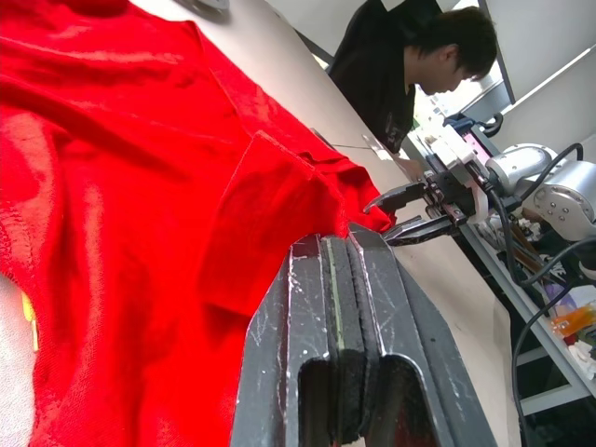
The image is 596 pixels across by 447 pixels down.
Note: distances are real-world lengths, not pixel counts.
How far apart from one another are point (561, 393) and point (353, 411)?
1.31 m

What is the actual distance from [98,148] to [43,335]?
10.8 cm

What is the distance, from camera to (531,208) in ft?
1.28

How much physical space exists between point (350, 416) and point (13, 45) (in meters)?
0.23

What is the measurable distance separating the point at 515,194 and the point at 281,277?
376mm

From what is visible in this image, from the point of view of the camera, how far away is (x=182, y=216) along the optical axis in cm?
20.7

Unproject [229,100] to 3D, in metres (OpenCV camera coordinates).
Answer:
(-0.066, -0.115, 0.346)

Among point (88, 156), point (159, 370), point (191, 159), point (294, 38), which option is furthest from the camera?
point (294, 38)

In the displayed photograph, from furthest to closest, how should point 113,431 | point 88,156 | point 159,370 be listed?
point 88,156 > point 159,370 > point 113,431

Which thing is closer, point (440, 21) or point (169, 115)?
point (169, 115)

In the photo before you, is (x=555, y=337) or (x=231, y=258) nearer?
(x=231, y=258)

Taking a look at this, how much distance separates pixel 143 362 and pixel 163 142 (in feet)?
0.46

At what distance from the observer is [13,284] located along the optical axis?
130 mm

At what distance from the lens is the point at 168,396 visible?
0.466 ft

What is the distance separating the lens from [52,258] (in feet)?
0.44

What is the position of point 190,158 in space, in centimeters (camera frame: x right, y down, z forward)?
(-7.3, -4.1, 24.3)

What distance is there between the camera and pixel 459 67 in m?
1.00

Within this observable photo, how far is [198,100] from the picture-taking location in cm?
30.6

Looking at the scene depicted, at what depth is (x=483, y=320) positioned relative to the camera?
0.51m

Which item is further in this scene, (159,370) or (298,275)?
(159,370)

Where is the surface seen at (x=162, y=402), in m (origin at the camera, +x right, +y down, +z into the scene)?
(-0.053, 0.070, 0.139)

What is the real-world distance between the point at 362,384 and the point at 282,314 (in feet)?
0.06

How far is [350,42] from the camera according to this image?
1.01 m
